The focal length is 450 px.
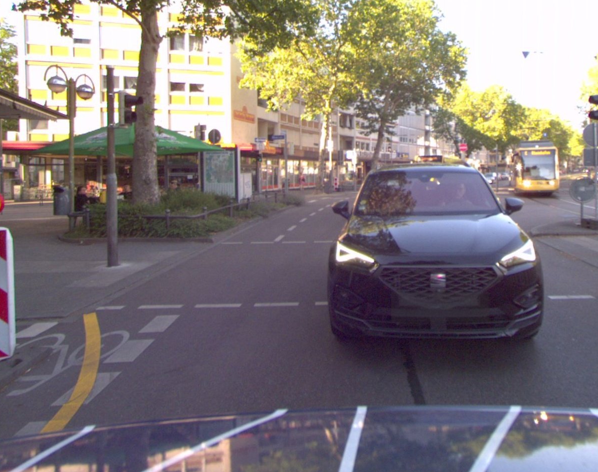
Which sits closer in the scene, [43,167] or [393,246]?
[393,246]

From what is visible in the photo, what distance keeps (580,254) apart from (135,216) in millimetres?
9440

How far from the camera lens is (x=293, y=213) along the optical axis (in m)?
18.1

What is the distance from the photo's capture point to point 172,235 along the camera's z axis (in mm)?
10821

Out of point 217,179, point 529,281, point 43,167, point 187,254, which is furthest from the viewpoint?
point 43,167

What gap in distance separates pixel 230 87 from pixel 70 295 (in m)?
27.6

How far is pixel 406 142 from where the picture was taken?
2765 inches

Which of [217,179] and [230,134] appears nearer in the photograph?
[217,179]

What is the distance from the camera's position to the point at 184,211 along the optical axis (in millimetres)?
12384

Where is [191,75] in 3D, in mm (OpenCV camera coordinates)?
(-7225, -11167, 31664)

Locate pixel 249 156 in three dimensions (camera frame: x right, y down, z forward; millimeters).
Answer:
(-3537, -6113, 34894)

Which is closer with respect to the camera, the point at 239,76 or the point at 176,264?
the point at 176,264

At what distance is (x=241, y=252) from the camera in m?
10.1

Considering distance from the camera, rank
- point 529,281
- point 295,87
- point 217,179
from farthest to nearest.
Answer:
point 295,87, point 217,179, point 529,281

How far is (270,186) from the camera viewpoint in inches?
1564

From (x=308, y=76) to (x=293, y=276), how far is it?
2217 centimetres

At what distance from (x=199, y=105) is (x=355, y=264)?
30811mm

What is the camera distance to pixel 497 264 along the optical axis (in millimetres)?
3297

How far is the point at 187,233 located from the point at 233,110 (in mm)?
23895

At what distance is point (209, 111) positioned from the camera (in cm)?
3221

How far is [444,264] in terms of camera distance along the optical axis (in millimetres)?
3401

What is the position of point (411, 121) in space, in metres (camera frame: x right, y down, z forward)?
(18.79, -18.82, 71.35)

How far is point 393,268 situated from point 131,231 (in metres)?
8.70
